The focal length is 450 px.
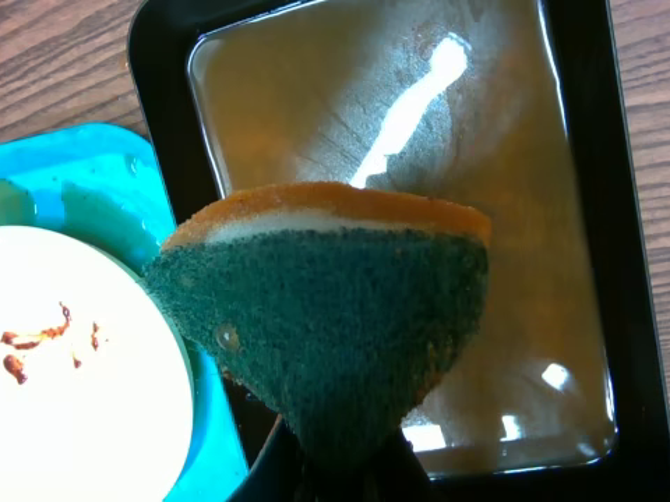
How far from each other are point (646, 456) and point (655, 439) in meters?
0.015

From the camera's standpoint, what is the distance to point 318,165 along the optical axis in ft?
0.739

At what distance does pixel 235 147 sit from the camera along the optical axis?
23.1 cm

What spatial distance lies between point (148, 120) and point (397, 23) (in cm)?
12.0

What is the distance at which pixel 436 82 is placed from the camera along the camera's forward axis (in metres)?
0.210

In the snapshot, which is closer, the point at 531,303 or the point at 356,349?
the point at 356,349

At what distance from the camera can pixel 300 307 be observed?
7.0 cm

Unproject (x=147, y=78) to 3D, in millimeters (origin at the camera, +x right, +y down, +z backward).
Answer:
(-83, -76, -199)

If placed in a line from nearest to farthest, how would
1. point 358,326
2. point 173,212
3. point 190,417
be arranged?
1. point 358,326
2. point 173,212
3. point 190,417

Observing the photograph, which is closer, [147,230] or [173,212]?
[173,212]

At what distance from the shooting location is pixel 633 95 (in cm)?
19.9

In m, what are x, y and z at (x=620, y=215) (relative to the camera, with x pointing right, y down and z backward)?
(0.120, -0.015, -0.188)

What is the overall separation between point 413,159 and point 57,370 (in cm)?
24.1

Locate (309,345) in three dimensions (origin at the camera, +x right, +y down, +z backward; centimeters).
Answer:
(-0.4, 1.4, -7.0)

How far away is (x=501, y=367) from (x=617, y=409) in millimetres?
59

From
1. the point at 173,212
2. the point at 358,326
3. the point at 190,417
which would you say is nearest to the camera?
the point at 358,326

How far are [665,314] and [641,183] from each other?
0.210 feet

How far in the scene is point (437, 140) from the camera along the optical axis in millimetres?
214

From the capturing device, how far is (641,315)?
18.8cm

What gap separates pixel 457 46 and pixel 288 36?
8.0 centimetres

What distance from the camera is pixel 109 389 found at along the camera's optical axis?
0.267m

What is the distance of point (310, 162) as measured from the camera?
0.226 m
